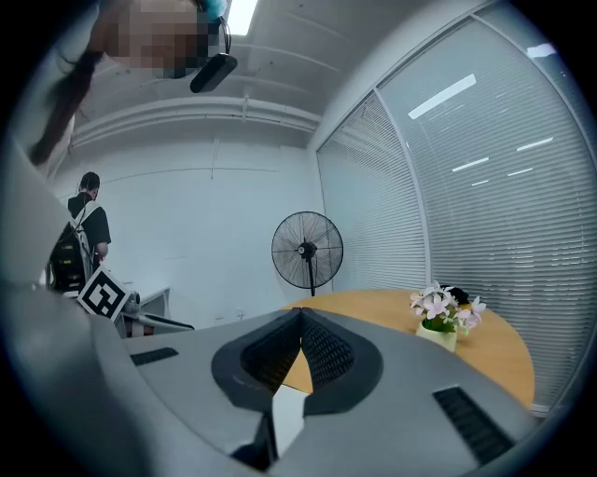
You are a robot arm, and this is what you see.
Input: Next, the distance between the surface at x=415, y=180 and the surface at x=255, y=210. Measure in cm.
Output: approx. 163.6 cm
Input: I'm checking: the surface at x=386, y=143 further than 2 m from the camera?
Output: no
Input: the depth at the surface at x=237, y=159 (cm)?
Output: approx. 169.5 cm
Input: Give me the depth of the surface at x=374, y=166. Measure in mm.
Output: approx. 1032 mm
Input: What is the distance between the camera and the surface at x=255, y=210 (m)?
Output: approx. 1.693 m
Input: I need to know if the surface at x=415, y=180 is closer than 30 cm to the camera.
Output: no
